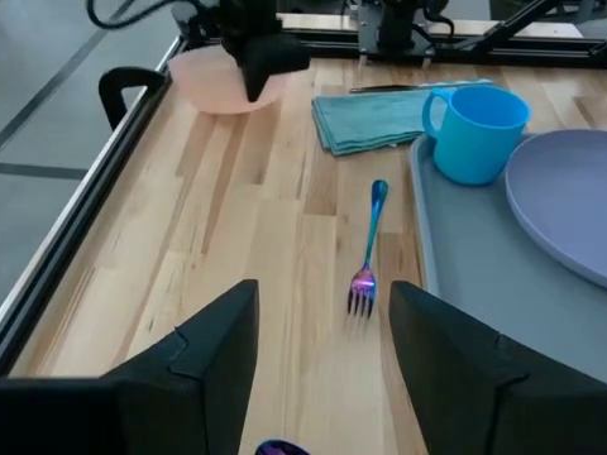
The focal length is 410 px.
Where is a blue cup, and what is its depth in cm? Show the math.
Pixel: (477, 137)
Endpoints: (476, 86), (476, 183)
Apparent span = 183 - 86 = 97 px
True span ≈ 11.3 cm
Distance from the camera = focal length * true span / apparent span = 410 * 11.3 / 97 = 47.8 cm
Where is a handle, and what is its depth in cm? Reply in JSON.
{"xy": [380, 185], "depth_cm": 49.9}
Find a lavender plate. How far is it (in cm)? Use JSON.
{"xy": [601, 183], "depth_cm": 49.8}
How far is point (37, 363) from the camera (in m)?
0.354
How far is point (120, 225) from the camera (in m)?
0.460
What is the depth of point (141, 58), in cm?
254.9
